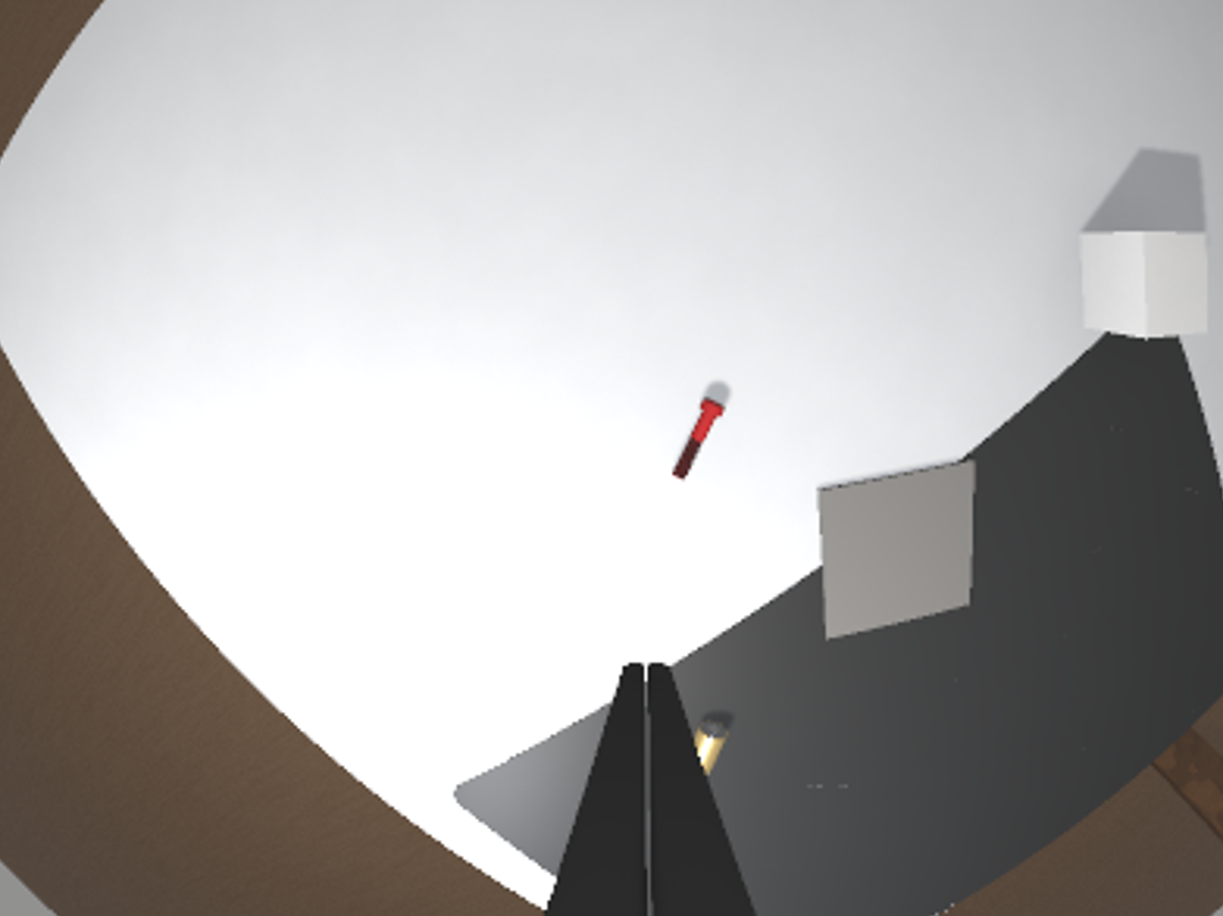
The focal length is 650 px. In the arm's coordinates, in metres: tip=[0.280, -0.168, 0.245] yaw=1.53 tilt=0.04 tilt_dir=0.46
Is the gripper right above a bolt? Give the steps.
Bolt: pixel (699, 436)
Spot straight below the gripper: (635, 435)
Offset right in the image ≈ 0.032 m
Offset up in the image ≈ 0.001 m
Image right, in the arm's axes = (cos(yaw), sin(yaw)) = (cos(1.53), sin(1.53)) = (0.041, 0.999)
Image up, in the arm's axes = (-sin(yaw), cos(yaw)) = (-0.999, 0.041)
Move = offset right × image right + offset up × image up = 0.032 × (0.041, 0.999) + 0.001 × (-0.999, 0.041) = (0.000, 0.032) m
Goal = tip + move = (0.280, -0.168) + (0.000, 0.032) = (0.280, -0.136) m
Length of the move = √(0.000² + 0.032²) = 0.032 m
Lined up (within 0.02 m)? 0.032 ≥ 0.02, so no
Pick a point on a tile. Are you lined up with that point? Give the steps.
Tile: pixel (896, 548)
Spot straight below the gripper: (635, 435)
Offset right in the image ≈ 0.149 m
Offset up in the image ≈ -0.070 m
Image right, in the arm's axes = (cos(yaw), sin(yaw)) = (cos(1.53), sin(1.53)) = (0.041, 0.999)
Image up, in the arm's axes = (-sin(yaw), cos(yaw)) = (-0.999, 0.041)
Move = offset right × image right + offset up × image up = 0.149 × (0.041, 0.999) + (-0.070) × (-0.999, 0.041) = (0.076, 0.146) m
Goal = tip + move = (0.280, -0.168) + (0.076, 0.146) = (0.356, -0.022) m
Length of the move = √(0.076² + 0.146²) = 0.165 m
Lined up (within 0.02 m)? 0.165 ≥ 0.02, so no
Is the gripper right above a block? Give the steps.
Block: pixel (1146, 282)
Spot straight below the gripper: (635, 435)
Offset right in the image ≈ 0.268 m
Offset up in the image ≈ 0.091 m
Image right, in the arm's axes = (cos(yaw), sin(yaw)) = (cos(1.53), sin(1.53)) = (0.041, 0.999)
Image up, in the arm's axes = (-sin(yaw), cos(yaw)) = (-0.999, 0.041)
Move = offset right × image right + offset up × image up = 0.268 × (0.041, 0.999) + 0.091 × (-0.999, 0.041) = (-0.080, 0.271) m
Goal = tip + move = (0.280, -0.168) + (-0.080, 0.271) = (0.200, 0.103) m
Length of the move = √((-0.080)² + 0.271²) = 0.283 m
Lined up (within 0.02 m)? 0.283 ≥ 0.02, so no
